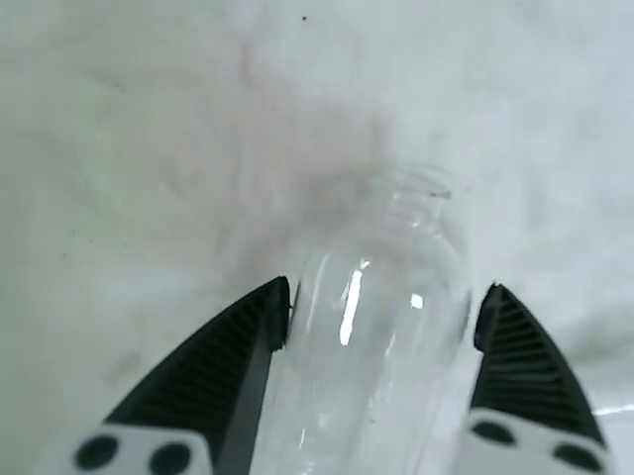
Could you estimate how far point (536,175) is from the camera? Measure in inches. Maybe 5.2 in.
Check: point (586,198) nearer than 3 in to camera? Reply YES or NO. NO.
What's the camera depth reading for point (537,71)? Measure in inches. Close to 5.0 in.
Along the viewing direction, how far away is point (157,76)? Measure in inches. Around 5.0 in.
